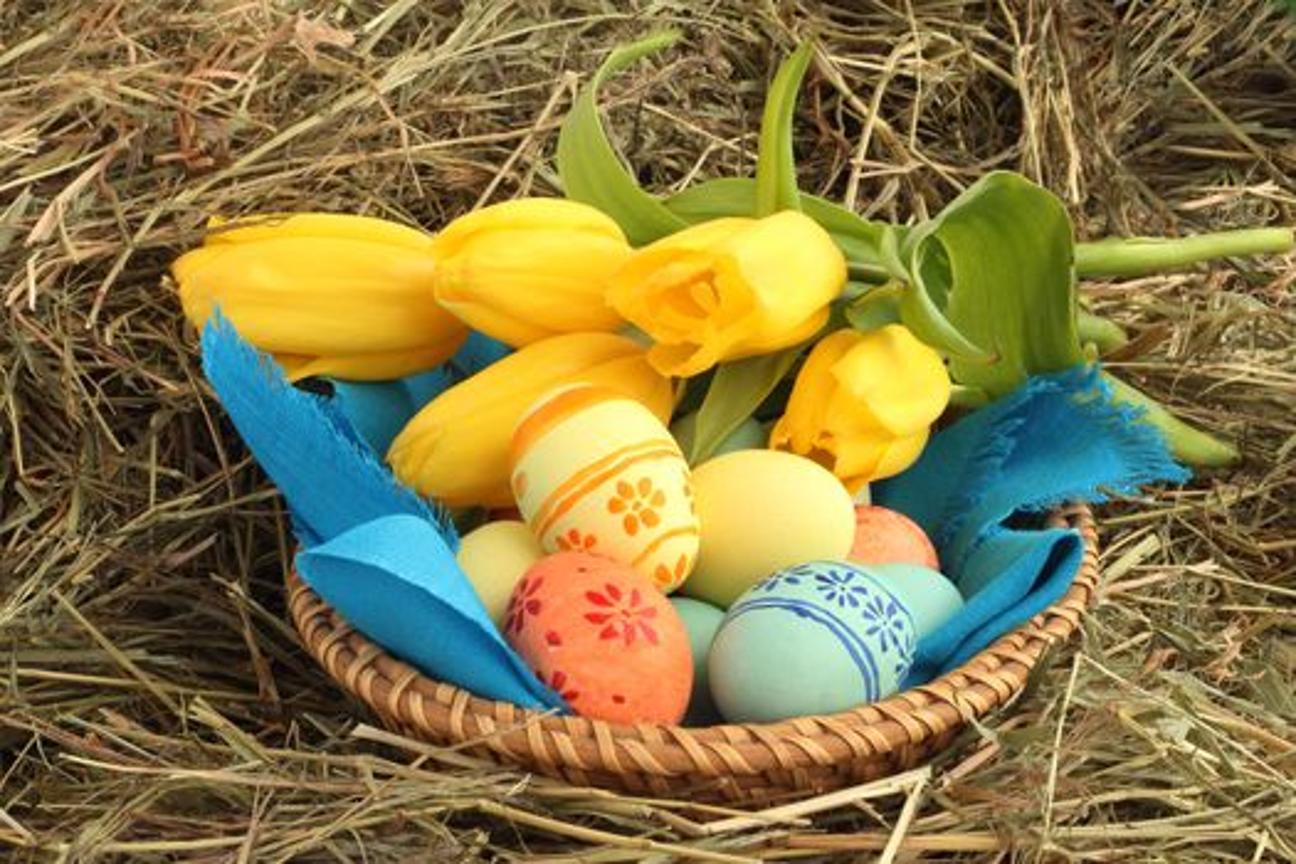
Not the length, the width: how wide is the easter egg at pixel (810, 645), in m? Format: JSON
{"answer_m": 0.041}

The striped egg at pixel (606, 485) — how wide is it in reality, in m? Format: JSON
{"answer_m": 0.048}

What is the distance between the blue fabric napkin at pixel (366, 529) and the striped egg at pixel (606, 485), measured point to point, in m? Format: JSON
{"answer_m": 0.078}

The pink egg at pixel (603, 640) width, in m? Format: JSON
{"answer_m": 0.039}

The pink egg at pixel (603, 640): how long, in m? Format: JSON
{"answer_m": 0.056}

